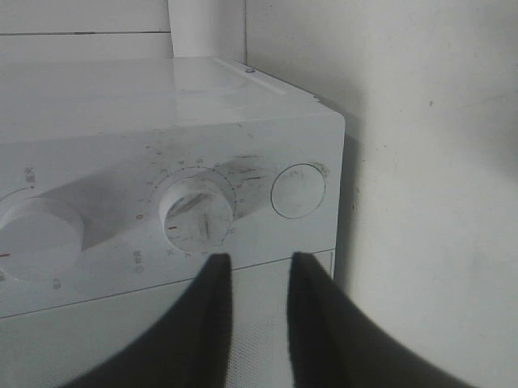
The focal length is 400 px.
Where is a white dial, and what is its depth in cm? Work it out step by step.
Location: (195, 210)
Endpoints: (184, 180), (207, 248)
Size in the image = √((207 − 184)² + (248 − 180)²) = 72 px
Physical size ≈ 3.8 cm
Depth = focal length × physical size ÷ size in the image = 400 × 3.8 ÷ 72 = 21.1 cm
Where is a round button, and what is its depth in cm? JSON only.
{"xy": [299, 186], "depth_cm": 24.1}
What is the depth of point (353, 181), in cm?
27.0
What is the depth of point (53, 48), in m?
0.89
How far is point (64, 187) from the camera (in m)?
0.20
